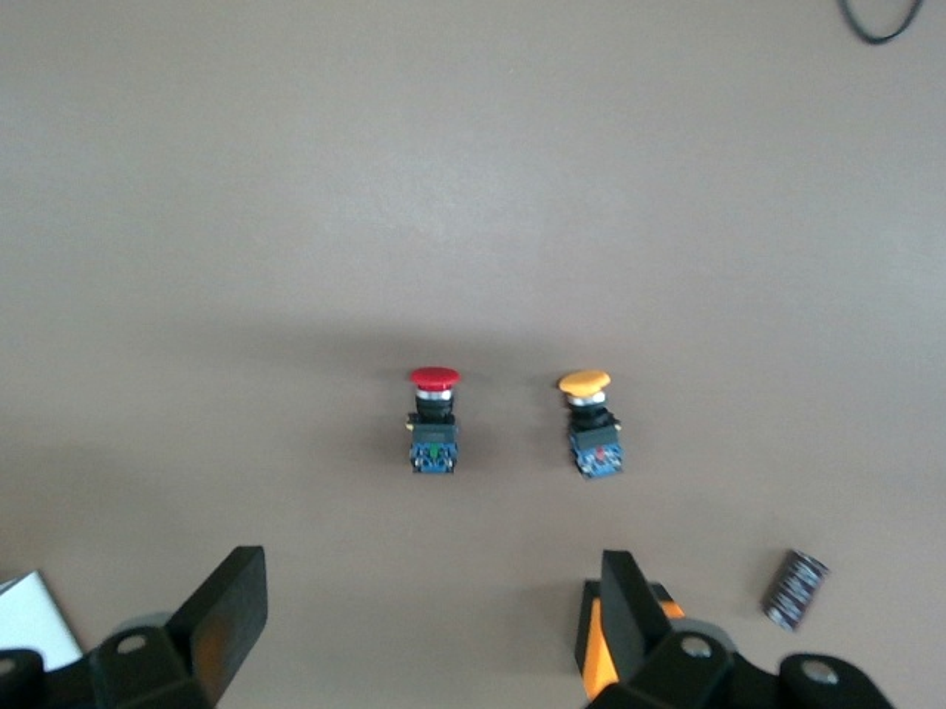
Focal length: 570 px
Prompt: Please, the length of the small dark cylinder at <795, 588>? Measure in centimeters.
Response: About 6.4 centimeters

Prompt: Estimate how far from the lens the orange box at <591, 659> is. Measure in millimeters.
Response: About 456 millimeters

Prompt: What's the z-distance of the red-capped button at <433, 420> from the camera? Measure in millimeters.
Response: About 440 millimeters

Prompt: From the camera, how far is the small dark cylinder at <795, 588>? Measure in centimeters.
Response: About 48.4 centimeters

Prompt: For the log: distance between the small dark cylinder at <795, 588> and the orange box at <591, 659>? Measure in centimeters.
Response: About 18.8 centimeters

